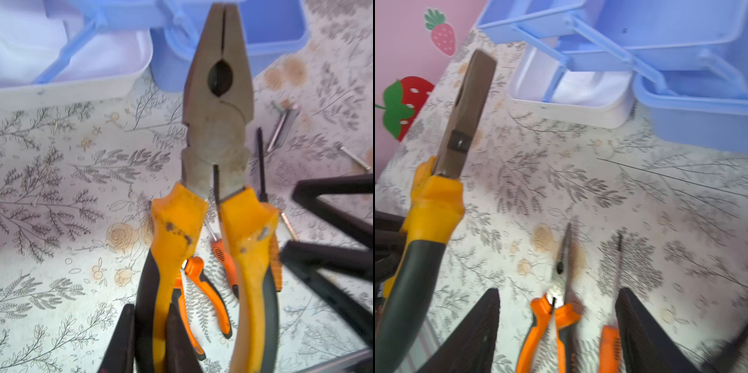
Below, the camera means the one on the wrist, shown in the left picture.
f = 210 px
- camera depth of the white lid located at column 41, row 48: 19.4 cm
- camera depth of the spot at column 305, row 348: 28.8 cm
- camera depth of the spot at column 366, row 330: 10.9 cm
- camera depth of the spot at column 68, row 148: 20.0 cm
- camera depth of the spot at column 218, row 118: 7.6 cm
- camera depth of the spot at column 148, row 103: 24.0 cm
